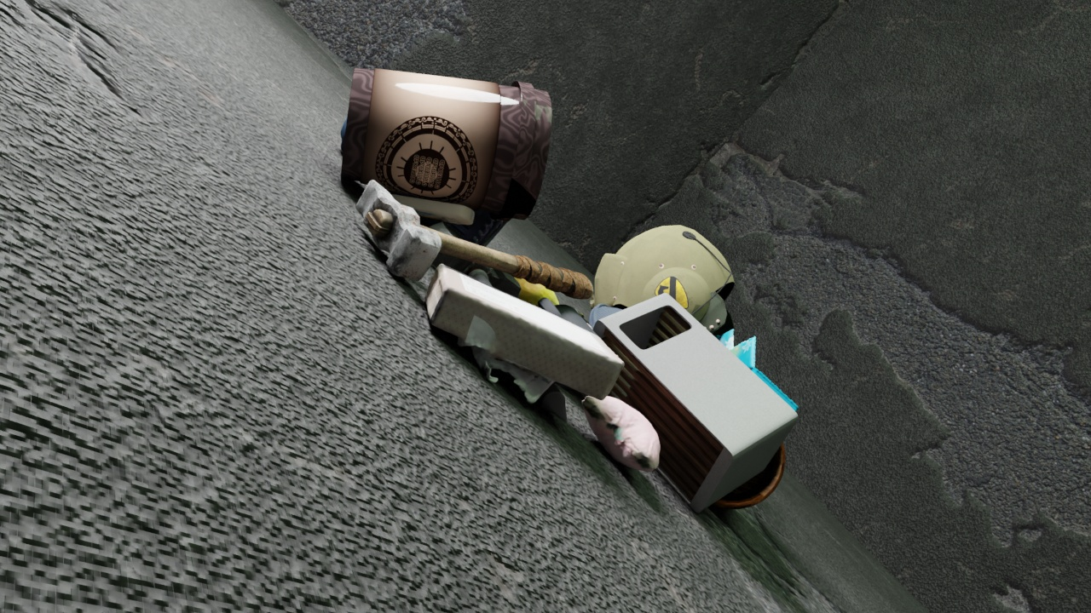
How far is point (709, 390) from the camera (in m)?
0.884
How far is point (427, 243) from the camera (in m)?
0.829
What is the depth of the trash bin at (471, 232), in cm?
109.9
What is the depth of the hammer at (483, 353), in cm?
85.0
